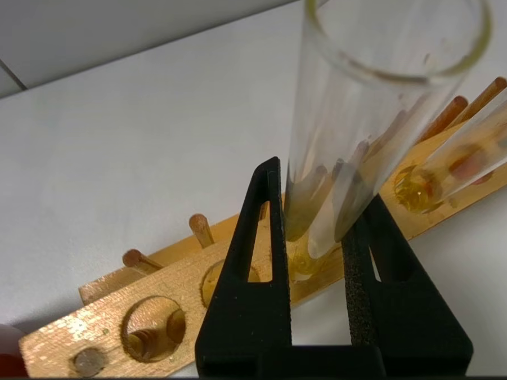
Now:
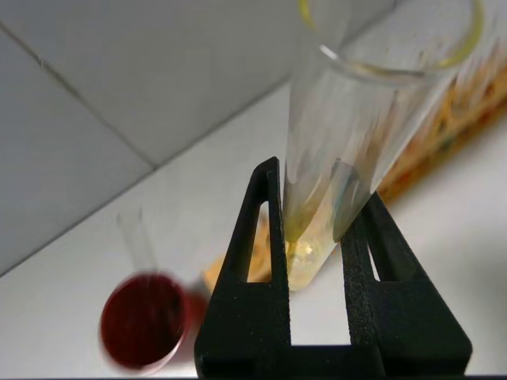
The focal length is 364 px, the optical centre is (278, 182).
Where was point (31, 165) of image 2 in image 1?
out of view
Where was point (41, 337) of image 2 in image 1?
out of view
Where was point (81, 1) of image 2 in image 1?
out of view
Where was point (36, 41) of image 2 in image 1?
out of view
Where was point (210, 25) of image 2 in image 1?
out of view
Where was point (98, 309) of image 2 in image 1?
out of view
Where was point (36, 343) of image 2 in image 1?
out of view
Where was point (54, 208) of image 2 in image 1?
out of view
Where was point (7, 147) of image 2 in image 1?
out of view
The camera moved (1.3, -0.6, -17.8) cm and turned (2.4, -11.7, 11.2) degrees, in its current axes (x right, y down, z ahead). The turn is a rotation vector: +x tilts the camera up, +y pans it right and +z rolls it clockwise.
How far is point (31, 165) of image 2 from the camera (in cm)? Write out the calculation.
Same point in image 1: out of view, so can't triangulate
Depth ≈ 35.9 cm
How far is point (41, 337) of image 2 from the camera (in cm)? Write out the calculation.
Same point in image 1: out of view, so can't triangulate
Depth ≈ 41.0 cm
